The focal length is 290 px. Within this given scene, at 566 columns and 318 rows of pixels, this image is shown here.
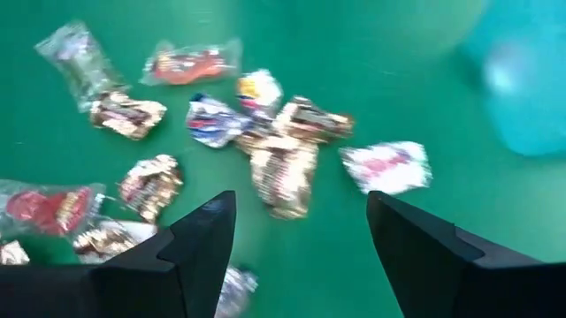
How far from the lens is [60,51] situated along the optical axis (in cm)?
21.7

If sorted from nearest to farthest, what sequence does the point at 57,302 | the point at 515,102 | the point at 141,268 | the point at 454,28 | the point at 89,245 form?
1. the point at 57,302
2. the point at 141,268
3. the point at 89,245
4. the point at 515,102
5. the point at 454,28

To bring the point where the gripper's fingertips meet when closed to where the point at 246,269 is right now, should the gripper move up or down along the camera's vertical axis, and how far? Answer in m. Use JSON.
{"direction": "down", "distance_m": 0.049}

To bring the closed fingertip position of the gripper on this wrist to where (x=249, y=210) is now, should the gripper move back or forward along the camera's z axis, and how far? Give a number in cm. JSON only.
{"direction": "forward", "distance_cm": 7.8}

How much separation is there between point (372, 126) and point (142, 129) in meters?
0.161

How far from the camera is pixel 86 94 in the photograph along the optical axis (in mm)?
206

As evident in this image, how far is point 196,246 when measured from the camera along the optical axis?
0.066m

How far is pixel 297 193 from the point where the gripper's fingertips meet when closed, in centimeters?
7.0

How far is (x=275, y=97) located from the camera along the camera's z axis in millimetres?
205

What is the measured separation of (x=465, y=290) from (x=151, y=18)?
0.271 meters

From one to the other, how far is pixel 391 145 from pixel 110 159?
0.632ft

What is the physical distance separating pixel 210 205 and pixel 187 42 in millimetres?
185

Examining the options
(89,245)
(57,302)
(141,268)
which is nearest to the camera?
(57,302)

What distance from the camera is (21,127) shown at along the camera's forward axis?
0.656ft

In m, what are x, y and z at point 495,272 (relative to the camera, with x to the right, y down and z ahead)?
(0.041, 0.022, 0.054)

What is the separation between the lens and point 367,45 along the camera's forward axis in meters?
0.236

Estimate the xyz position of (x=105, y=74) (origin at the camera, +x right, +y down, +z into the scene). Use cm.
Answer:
(-12.9, -6.2, 21.0)

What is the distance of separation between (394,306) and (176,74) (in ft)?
0.703

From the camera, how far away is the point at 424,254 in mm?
73

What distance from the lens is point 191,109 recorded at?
7.73 inches

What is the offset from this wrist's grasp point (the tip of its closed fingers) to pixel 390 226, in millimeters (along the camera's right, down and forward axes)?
(23, 3, -19)

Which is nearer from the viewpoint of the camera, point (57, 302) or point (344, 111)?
point (57, 302)

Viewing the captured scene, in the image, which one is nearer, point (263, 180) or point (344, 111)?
point (263, 180)

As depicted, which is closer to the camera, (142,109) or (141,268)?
(141,268)

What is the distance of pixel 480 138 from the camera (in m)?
0.212

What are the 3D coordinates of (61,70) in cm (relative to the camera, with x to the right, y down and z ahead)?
(-16.6, -6.7, 21.5)

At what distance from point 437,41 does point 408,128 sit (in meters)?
0.090
